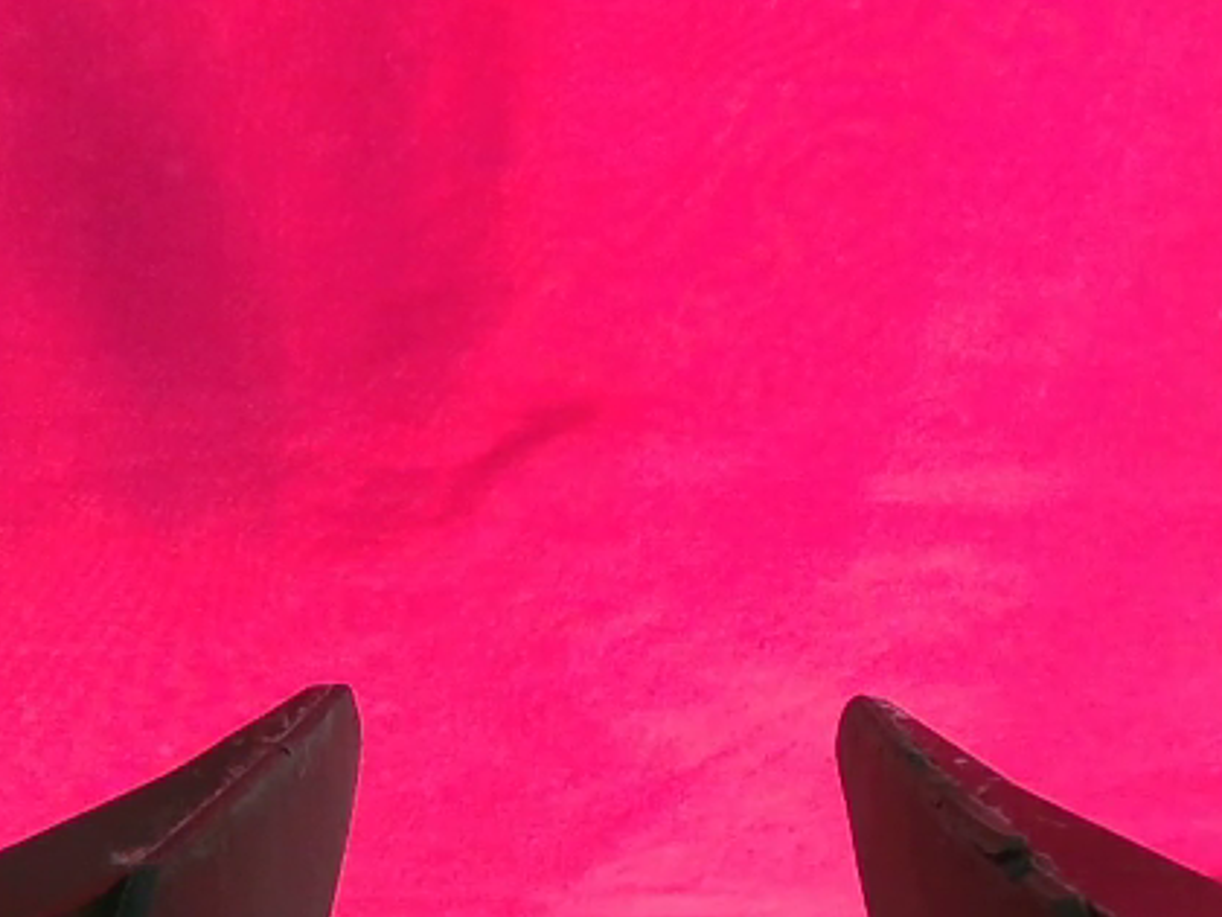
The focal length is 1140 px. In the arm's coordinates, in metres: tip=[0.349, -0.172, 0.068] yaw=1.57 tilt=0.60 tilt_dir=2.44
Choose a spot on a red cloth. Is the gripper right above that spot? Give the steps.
Red cloth: pixel (603, 318)
Going straight down, the gripper lands at: (475, 575)
Gap right in the picture ≈ 0.022 m
Gap up in the picture ≈ 0.042 m
Picture right, in the arm's axes = (cos(yaw), sin(yaw)) = (cos(1.57), sin(1.57)) = (0.001, 1.000)
Picture up, in the arm's axes = (-sin(yaw), cos(yaw)) = (-1.000, 0.001)
Move = gap right × picture right + gap up × picture up = 0.022 × (0.001, 1.000) + 0.042 × (-1.000, 0.001) = (-0.042, 0.022) m
Goal = tip + move = (0.349, -0.172) + (-0.042, 0.022) = (0.307, -0.150) m
Distance to move = √((-0.042)² + 0.022²) = 0.047 m
Lined up (within 0.02 m)? 0.047 ≥ 0.02, so no
